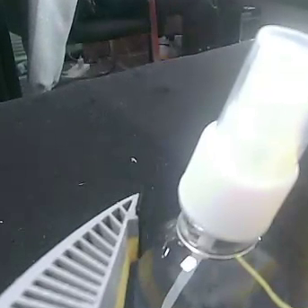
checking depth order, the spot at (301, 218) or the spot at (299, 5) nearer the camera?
That would be the spot at (301, 218).
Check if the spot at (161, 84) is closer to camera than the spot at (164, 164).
no
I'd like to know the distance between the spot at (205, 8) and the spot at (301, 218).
They're about 1590 mm apart.
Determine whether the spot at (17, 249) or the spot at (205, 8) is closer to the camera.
It's the spot at (17, 249).
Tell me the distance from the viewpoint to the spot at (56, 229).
Estimated at 251 mm.
